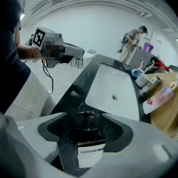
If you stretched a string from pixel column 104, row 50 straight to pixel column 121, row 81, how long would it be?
The distance of pixel column 104, row 50 from pixel column 121, row 81 is about 2023 mm.
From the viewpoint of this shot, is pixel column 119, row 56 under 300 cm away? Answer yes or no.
Yes
